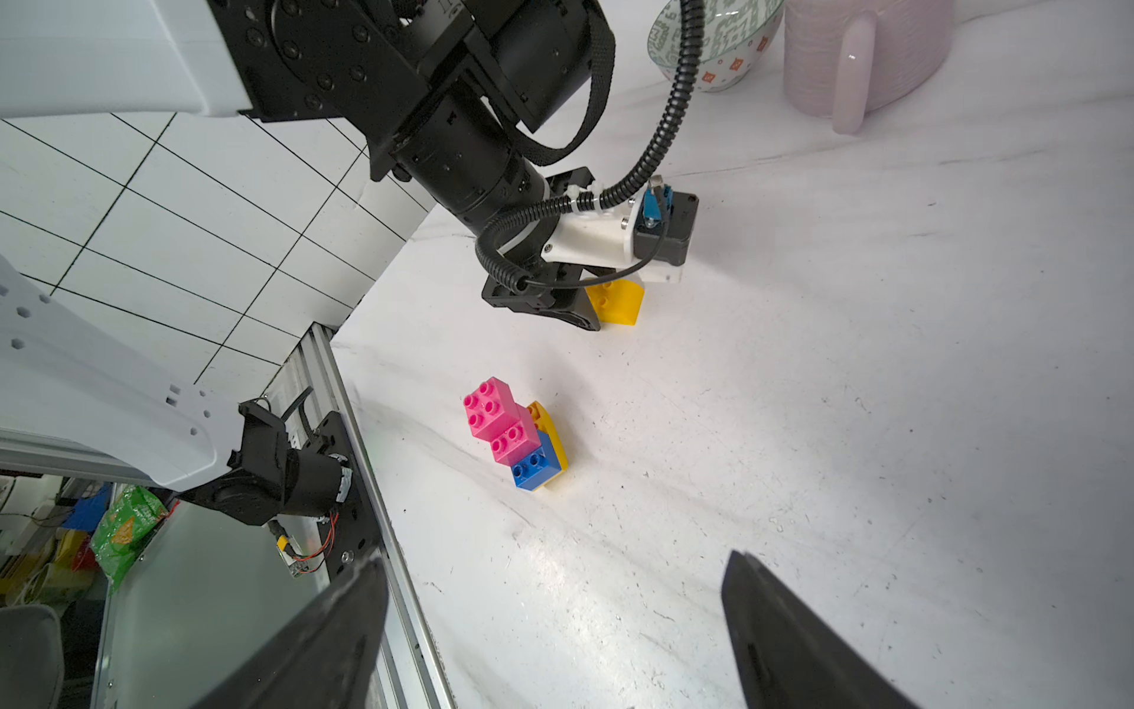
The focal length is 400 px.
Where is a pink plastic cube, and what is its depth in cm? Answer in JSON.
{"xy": [490, 405], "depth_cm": 28.8}
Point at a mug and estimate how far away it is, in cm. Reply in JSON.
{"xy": [864, 50], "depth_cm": 24.6}
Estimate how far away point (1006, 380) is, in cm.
21.1
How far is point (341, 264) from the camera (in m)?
0.628
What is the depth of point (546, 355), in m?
0.380
